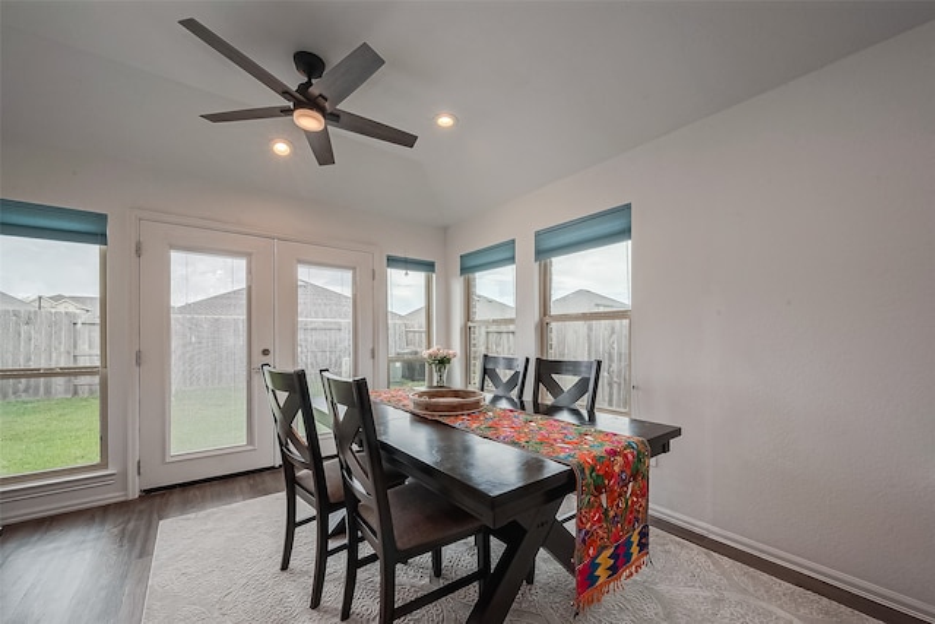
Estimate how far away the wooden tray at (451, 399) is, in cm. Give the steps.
Edges: (410, 400), (483, 400)
Physical size ≈ 36.3 cm
Size in pixels = 483 - 410 = 73 px
Focal length ≈ 400 px
Distance from the camera = focal length × physical size / size in pixels = 400 × 36.3 / 73 = 198.9 cm
